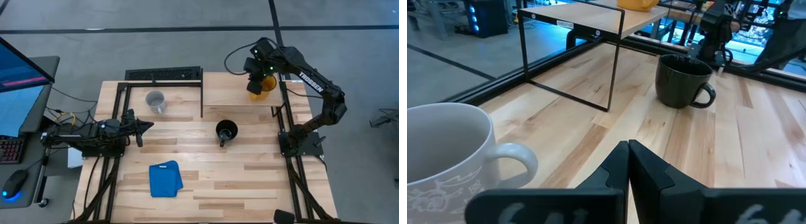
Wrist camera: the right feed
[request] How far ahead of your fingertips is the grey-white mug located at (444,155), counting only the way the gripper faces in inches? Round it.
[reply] 4
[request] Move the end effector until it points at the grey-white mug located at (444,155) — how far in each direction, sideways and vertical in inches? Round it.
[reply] 8 left, 3 down
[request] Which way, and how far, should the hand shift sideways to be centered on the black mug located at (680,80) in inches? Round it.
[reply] 5 right
